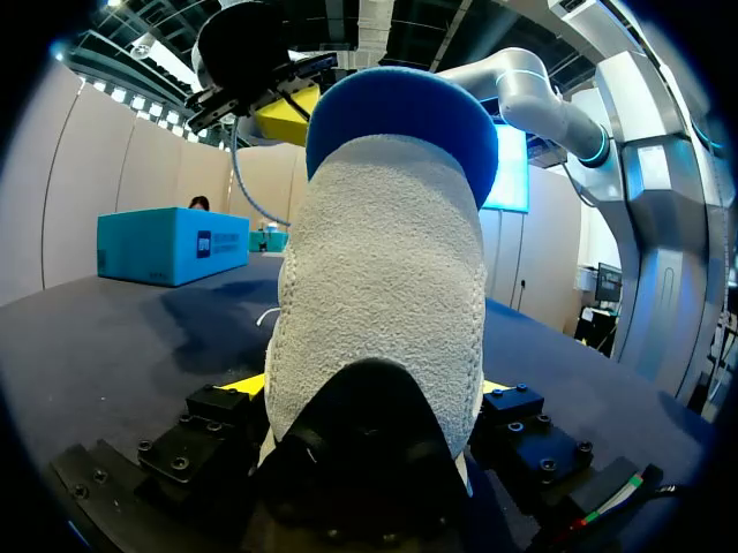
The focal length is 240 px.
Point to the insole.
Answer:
[404, 110]

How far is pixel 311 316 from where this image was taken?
2.69 inches

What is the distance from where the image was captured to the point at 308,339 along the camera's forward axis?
6.7 cm

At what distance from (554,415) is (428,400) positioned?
14.3 centimetres

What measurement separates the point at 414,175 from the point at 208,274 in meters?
0.520

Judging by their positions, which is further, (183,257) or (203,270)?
(203,270)

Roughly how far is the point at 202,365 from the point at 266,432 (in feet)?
0.354

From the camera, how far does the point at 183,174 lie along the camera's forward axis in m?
1.776

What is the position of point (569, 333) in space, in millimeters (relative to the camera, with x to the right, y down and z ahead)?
(2388, 607, 2101)

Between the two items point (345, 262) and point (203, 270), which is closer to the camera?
point (345, 262)

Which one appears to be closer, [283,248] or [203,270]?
[203,270]

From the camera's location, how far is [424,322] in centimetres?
6.6

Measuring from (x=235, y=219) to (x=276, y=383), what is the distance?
2.034 feet

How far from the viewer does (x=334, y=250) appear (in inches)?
2.81

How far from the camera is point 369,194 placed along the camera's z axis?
76 millimetres

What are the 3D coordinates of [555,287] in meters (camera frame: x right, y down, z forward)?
(2.071, 0.058, 2.100)

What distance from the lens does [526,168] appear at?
1.226m

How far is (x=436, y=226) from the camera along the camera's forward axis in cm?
7.5
